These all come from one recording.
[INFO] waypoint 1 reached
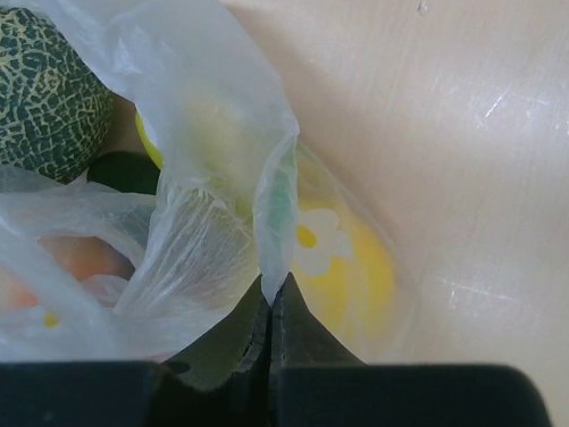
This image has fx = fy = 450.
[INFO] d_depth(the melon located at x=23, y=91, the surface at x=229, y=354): 12cm
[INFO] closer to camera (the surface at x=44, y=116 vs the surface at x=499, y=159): the surface at x=44, y=116
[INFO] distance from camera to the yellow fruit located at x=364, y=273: 25cm
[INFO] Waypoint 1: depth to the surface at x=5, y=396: 3cm
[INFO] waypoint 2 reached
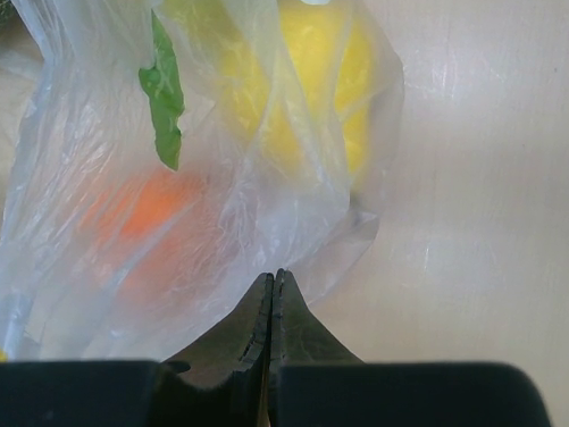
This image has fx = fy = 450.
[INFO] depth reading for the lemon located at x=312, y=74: 20cm
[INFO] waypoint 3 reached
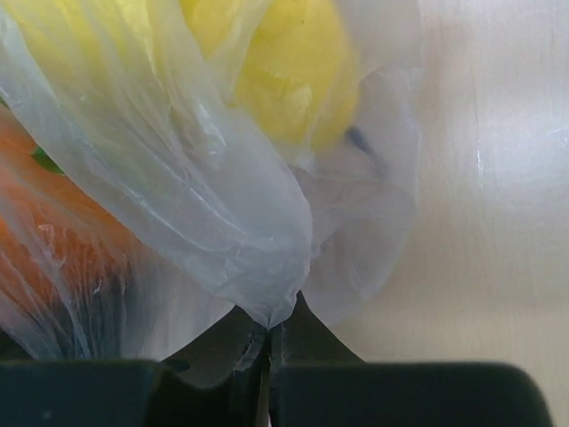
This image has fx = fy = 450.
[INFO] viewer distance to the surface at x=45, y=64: 14cm
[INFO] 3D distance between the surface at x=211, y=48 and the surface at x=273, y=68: 2cm
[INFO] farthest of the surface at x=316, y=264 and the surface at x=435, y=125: the surface at x=316, y=264
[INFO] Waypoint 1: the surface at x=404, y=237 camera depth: 26cm
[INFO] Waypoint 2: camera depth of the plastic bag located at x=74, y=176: 25cm
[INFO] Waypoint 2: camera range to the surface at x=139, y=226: 25cm
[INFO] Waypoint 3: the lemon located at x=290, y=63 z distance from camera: 13cm
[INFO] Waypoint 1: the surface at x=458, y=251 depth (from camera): 25cm
